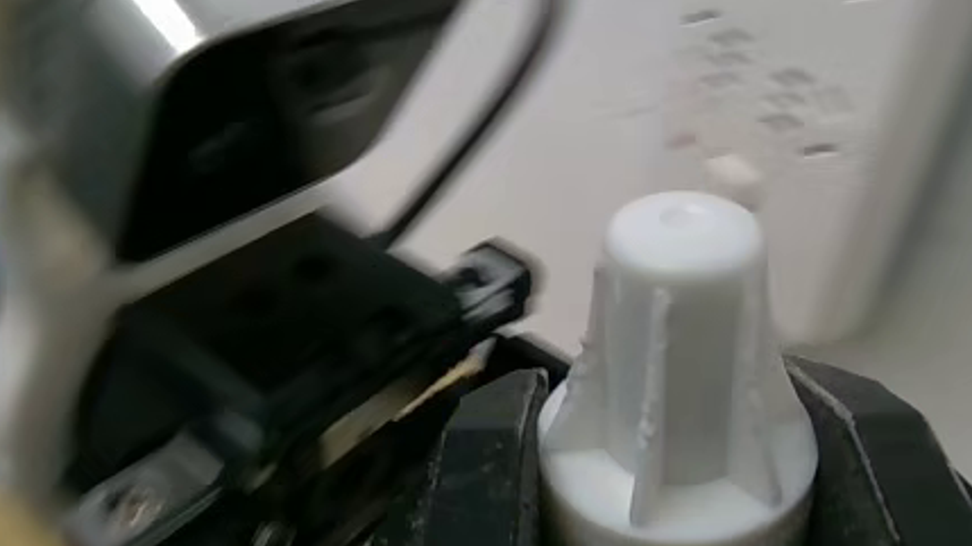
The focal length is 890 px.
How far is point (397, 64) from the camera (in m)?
0.103
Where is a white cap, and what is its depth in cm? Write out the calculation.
Pixel: (680, 451)
Edge pixels: (542, 442), (809, 429)
Size in the image = √((809 − 542)² + (442 − 429)²) = 267 px
True size ≈ 2.4 cm
Distance from the camera = focal length × true size / size in the image = 890 × 2.4 / 267 = 8.0 cm
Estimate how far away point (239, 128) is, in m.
0.089
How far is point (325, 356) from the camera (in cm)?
11.8
